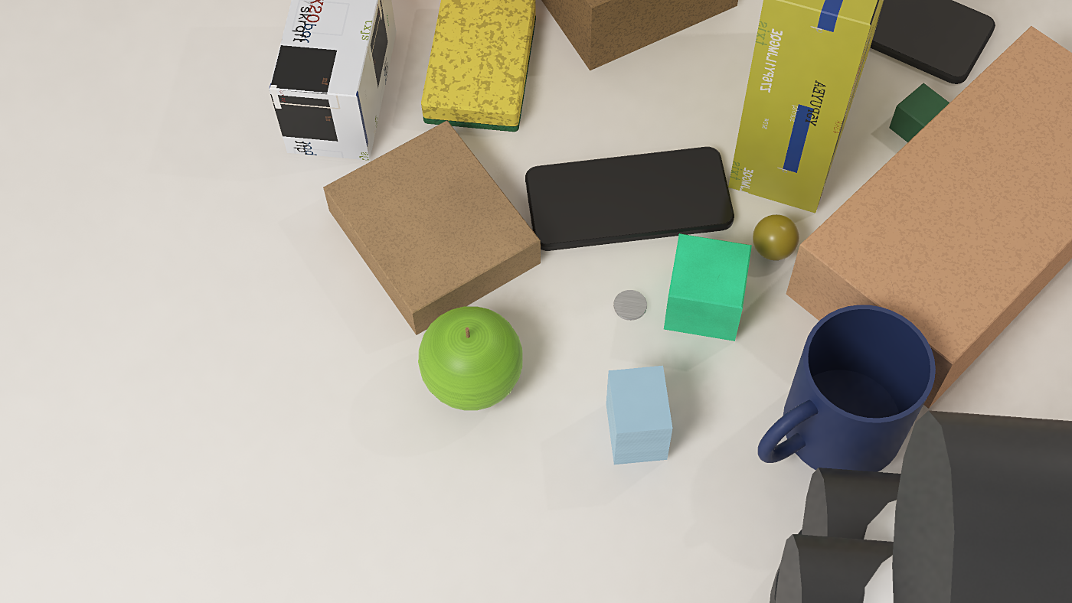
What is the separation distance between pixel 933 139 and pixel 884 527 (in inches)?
14.24

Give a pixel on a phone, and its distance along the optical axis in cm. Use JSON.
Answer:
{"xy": [629, 198], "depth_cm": 104.4}

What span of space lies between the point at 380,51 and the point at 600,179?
0.616 feet

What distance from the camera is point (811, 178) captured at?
1.011 meters

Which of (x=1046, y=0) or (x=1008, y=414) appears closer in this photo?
(x=1008, y=414)

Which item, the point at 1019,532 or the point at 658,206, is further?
the point at 658,206

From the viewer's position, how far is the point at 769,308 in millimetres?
1009

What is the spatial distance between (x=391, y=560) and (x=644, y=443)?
177mm

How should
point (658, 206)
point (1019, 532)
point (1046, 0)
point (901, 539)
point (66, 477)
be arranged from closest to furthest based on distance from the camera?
point (1019, 532) → point (901, 539) → point (66, 477) → point (658, 206) → point (1046, 0)

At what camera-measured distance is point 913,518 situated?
56.3cm

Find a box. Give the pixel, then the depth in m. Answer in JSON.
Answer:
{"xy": [332, 76], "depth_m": 1.011}

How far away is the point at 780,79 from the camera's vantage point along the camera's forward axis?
3.056 feet

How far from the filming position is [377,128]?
1.086 meters

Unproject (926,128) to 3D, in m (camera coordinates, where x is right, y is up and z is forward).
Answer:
(0.266, 0.118, 0.996)

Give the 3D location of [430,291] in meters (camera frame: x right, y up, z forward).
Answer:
(-0.071, 0.006, 0.981)

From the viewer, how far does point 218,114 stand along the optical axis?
109.4 cm

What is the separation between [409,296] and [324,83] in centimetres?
16.1

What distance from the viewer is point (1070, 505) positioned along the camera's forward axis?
1.647 feet

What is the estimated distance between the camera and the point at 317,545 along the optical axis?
93.2 cm
